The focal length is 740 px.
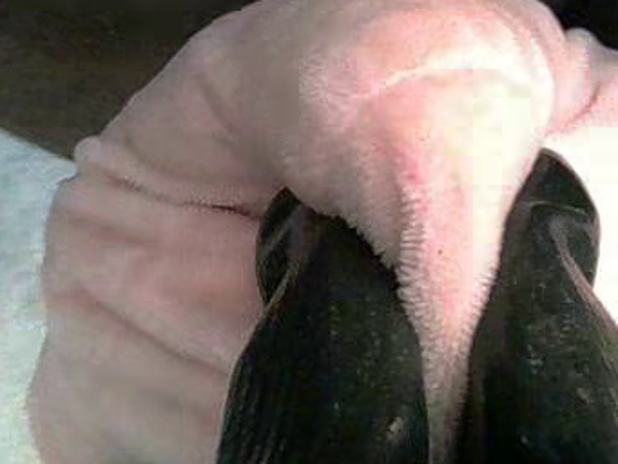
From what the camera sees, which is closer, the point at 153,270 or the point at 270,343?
the point at 270,343

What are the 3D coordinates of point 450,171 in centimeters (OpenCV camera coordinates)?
(1.3, -0.6, 6.5)

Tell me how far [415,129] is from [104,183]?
3.17 inches

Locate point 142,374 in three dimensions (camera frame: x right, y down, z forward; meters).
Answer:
(-0.027, 0.022, 0.123)

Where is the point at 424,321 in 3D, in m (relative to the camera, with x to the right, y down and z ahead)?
(0.010, 0.008, 0.064)

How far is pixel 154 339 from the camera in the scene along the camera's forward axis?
0.400 feet

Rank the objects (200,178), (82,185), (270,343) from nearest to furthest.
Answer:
(270,343), (200,178), (82,185)

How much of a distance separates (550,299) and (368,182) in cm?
1.9

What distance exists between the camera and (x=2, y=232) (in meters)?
0.433

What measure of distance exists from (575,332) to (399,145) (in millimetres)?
22

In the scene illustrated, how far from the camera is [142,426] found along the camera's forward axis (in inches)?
4.88

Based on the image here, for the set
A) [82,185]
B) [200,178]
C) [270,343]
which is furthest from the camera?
[82,185]

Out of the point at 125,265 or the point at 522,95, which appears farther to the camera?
the point at 125,265

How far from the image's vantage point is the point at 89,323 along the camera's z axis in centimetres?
13.0

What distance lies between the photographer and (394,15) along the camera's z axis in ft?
0.238

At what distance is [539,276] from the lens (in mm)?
63

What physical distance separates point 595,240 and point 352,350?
0.094 feet

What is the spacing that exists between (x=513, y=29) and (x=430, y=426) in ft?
0.133

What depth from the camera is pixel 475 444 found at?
6.3 centimetres

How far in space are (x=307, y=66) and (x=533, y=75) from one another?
2.4cm

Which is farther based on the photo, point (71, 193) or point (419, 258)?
point (71, 193)

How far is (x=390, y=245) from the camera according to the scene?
65 mm

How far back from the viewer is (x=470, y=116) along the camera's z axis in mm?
67
